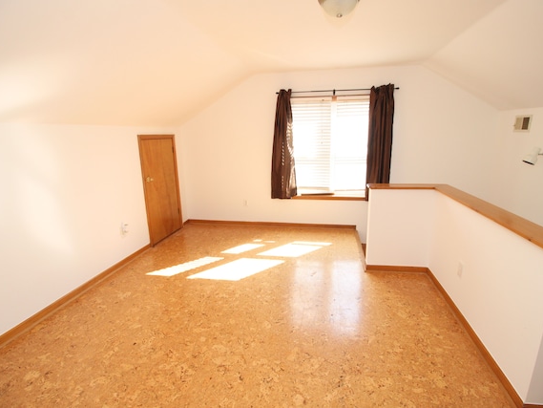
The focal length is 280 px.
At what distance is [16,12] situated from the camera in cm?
140

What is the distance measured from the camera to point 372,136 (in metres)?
4.09

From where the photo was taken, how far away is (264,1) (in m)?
2.02

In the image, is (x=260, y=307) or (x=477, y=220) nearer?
(x=477, y=220)

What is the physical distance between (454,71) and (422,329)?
301cm

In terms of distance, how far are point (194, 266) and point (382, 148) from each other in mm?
3039

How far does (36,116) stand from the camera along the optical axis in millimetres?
2334

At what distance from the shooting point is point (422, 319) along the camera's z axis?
235cm

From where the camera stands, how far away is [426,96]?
3950 mm

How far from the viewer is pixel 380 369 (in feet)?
6.13

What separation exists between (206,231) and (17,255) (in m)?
2.55

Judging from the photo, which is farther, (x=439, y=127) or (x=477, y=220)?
(x=439, y=127)

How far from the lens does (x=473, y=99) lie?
381 centimetres

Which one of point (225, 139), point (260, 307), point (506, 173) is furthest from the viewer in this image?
point (225, 139)

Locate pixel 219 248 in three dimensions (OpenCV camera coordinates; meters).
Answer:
(-0.71, 0.62, 3.97)

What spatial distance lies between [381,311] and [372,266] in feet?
2.55

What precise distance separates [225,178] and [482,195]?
392 centimetres

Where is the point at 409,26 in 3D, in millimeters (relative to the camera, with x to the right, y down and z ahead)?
(1213, -1554, 2466)

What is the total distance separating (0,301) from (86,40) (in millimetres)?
2021

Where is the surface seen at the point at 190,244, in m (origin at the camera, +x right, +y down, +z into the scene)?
(-1.18, 0.58, 4.17)

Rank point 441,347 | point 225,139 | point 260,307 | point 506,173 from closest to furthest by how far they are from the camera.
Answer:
1. point 441,347
2. point 260,307
3. point 506,173
4. point 225,139

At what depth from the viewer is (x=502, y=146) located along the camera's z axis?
12.2ft
